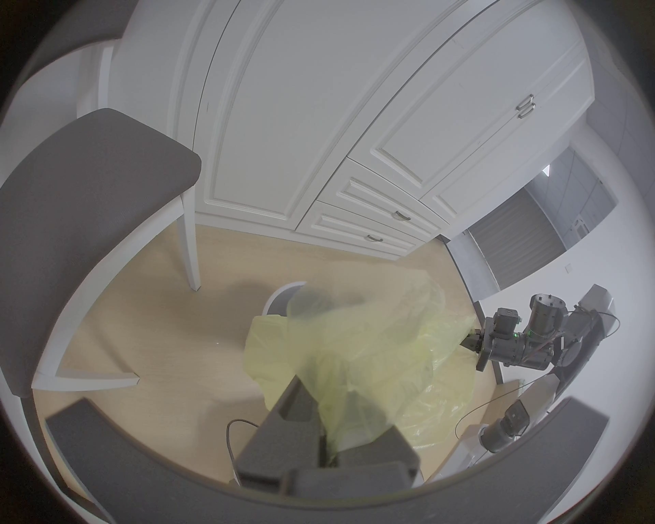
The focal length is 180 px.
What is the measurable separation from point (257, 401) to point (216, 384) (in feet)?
0.412

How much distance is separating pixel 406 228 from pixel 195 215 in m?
0.934

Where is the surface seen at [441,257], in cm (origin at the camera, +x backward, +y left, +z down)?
(-189.3, -136.6, -5.8)

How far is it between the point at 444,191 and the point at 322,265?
644 mm

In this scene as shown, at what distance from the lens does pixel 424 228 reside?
0.874 metres

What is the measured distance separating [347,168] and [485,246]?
670.2 centimetres

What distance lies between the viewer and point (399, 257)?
116.8 cm

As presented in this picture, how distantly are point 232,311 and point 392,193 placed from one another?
2.289 ft

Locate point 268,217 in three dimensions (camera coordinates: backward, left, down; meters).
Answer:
(-0.626, 0.217, -0.167)

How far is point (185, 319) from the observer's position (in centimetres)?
41.8

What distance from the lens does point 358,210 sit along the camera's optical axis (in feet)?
2.229

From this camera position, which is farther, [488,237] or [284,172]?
[488,237]

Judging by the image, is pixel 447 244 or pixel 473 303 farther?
pixel 447 244

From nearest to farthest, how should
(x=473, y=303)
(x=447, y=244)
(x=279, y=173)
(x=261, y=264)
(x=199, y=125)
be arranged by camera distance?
(x=199, y=125)
(x=279, y=173)
(x=261, y=264)
(x=473, y=303)
(x=447, y=244)

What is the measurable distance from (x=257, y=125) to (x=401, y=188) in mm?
520

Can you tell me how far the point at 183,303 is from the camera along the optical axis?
43.4cm

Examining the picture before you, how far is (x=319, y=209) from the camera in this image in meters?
0.637

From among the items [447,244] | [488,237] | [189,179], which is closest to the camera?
[189,179]

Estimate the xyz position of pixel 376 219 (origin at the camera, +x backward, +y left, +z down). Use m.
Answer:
(-0.748, -0.216, -0.187)

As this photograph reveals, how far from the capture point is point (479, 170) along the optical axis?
0.547m

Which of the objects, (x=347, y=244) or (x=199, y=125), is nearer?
(x=199, y=125)

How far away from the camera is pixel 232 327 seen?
1.595ft

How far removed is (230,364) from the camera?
1.408 ft
